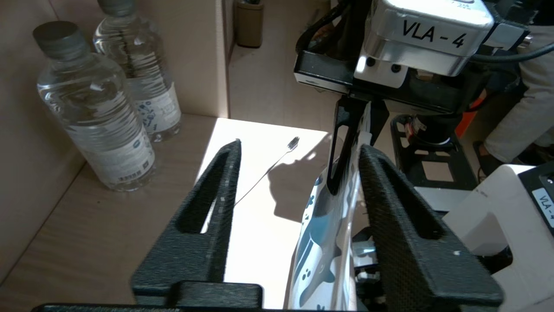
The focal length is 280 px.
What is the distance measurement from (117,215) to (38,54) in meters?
0.185

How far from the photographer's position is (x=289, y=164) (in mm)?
403

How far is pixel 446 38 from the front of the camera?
140 millimetres

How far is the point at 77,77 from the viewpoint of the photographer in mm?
244

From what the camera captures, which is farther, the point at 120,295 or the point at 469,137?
the point at 469,137

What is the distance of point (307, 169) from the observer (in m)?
0.402

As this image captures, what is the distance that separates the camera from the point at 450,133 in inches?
24.71

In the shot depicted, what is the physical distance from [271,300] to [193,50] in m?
0.309

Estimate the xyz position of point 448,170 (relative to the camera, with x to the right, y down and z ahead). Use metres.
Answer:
(0.373, 0.025, 0.611)

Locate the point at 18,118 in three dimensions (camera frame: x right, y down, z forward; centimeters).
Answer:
(-25.0, -3.9, 26.8)

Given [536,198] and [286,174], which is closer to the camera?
[536,198]

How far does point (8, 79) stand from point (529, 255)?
1.709 ft

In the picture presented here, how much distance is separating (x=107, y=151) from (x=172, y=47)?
155 millimetres

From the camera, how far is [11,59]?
25.3 cm

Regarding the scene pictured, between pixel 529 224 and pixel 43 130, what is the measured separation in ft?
1.697

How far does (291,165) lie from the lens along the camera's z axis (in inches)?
15.85

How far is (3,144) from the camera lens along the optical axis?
10.07 inches

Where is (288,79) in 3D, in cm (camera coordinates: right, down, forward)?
(6.7, -51.6, 181.7)

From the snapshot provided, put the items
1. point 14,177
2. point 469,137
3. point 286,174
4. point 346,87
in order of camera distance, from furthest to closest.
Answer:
point 469,137
point 286,174
point 14,177
point 346,87

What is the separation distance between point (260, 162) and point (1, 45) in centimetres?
28.6

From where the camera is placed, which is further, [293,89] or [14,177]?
[293,89]

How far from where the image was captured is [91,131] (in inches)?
10.64

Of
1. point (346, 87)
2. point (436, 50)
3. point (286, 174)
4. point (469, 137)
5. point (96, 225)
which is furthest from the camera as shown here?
point (469, 137)
